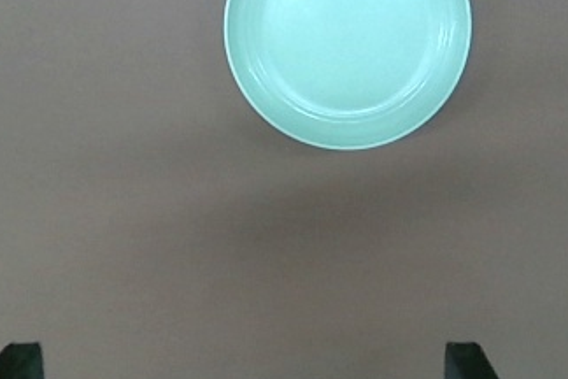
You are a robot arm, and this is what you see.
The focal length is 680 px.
Along the tool axis, the green plate at column 347, row 6 sits beyond the tool tip by 40.4 centimetres.
To line the gripper up with the green plate at column 347, row 6, it should move 5.7 centimetres to the right and 10.5 centimetres up.
